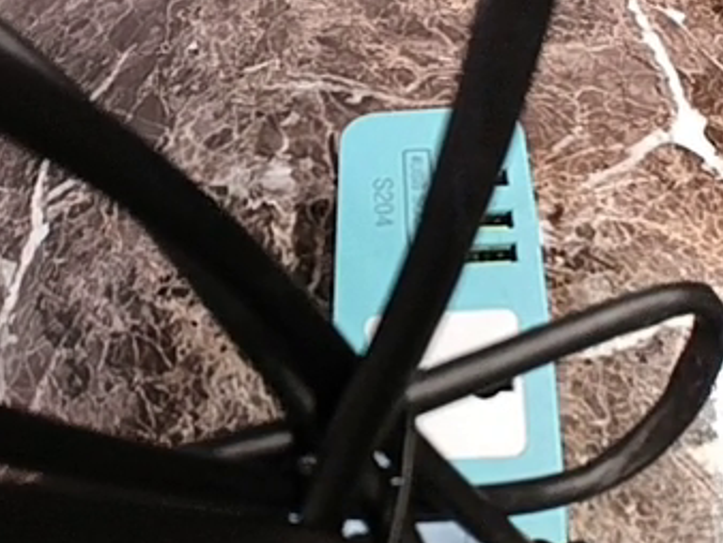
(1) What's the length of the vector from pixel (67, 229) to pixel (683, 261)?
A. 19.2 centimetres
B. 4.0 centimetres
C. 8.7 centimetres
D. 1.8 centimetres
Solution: A. 19.2 centimetres
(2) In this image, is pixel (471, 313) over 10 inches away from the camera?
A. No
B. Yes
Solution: A. No
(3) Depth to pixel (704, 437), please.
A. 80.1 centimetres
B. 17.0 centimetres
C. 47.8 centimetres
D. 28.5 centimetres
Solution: B. 17.0 centimetres
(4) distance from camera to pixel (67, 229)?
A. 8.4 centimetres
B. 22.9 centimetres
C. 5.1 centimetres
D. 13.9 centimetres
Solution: B. 22.9 centimetres
